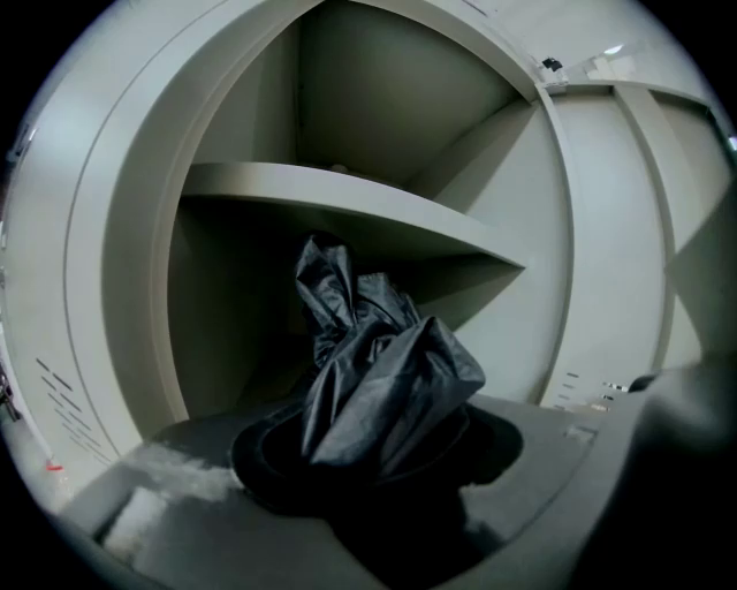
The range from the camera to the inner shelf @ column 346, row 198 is 0.093 metres.
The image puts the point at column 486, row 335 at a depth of 0.195 metres.
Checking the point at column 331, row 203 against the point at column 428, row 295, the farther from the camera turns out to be the point at column 428, row 295.
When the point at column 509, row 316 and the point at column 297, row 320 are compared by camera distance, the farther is the point at column 297, row 320.
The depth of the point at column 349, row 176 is 0.090 metres.
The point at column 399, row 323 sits 0.103 metres from the camera.
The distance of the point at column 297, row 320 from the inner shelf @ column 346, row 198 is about 0.367 metres.
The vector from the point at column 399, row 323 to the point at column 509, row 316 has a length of 0.157 metres.
